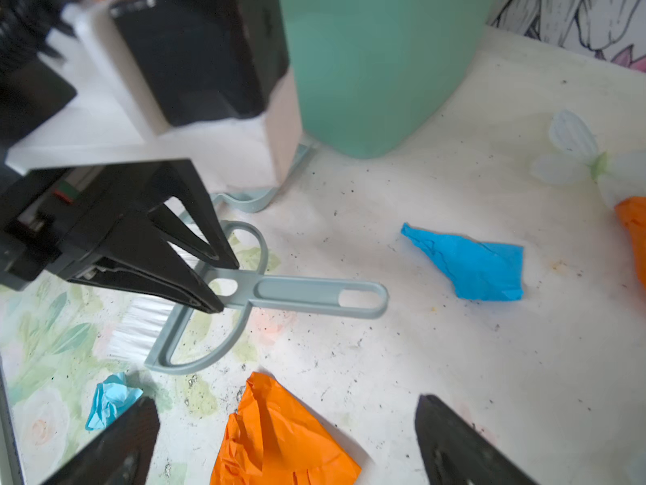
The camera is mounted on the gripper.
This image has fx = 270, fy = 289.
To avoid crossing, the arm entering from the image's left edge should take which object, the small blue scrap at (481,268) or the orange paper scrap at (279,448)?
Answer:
The orange paper scrap.
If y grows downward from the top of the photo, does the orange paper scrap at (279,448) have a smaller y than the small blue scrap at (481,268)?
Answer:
No.
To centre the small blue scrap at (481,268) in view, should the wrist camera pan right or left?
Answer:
Right.
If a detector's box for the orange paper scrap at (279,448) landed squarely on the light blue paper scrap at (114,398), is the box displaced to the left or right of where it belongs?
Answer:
Left.
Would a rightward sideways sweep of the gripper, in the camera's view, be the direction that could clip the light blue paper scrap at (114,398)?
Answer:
No.
